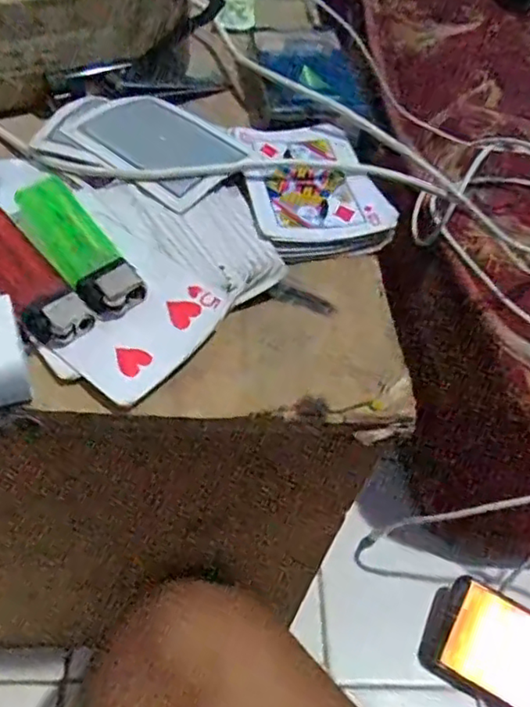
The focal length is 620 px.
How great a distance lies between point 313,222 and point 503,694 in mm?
410

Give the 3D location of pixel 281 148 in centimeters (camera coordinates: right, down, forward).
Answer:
(0.8, -10.7, 32.7)

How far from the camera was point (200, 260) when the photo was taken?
0.871ft

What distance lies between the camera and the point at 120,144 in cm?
30.7

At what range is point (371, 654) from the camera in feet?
1.667

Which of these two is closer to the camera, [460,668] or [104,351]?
[104,351]

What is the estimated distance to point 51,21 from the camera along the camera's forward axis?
12.42 inches

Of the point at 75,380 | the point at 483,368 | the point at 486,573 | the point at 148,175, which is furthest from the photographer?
the point at 486,573

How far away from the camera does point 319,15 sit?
46.6 cm

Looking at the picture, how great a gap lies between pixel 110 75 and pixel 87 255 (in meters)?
0.139

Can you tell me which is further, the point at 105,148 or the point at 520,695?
the point at 520,695

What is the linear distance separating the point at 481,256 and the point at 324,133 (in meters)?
0.222

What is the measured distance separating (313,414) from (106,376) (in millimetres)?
79

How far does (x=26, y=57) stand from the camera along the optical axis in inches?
12.62

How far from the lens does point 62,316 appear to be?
0.771ft

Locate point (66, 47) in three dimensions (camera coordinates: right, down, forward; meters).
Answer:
(-0.105, -0.162, 0.325)

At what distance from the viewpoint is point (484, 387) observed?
44.0 cm

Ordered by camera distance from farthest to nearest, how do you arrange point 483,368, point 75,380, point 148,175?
point 483,368
point 148,175
point 75,380

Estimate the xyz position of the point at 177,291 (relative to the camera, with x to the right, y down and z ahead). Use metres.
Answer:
(-0.036, -0.025, 0.253)

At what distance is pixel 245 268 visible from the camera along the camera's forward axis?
263mm

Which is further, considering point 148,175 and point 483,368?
point 483,368

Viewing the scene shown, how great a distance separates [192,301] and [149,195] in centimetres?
6.9

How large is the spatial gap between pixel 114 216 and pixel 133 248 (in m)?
0.025
